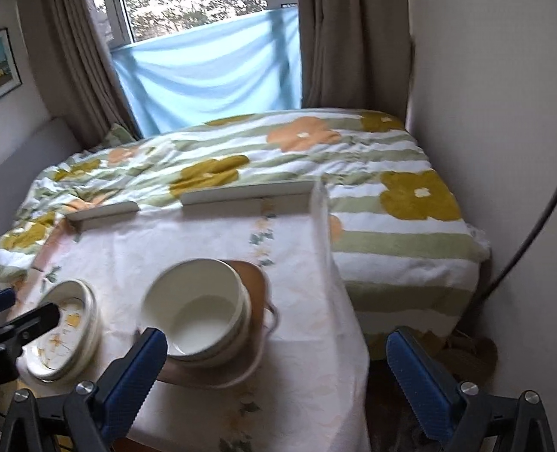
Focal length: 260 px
From the viewpoint of this shot, is the brown handled plate under 20 inches away? (Use 'None' if it's out of view.)
yes
What is the depth value of the spot at pixel 440,318, in inches? Reply in plain English.
I'd estimate 21.4 inches.
Let me know the depth of the spot at pixel 168,94. In inches, please. Reply in plain English.
55.6 inches.
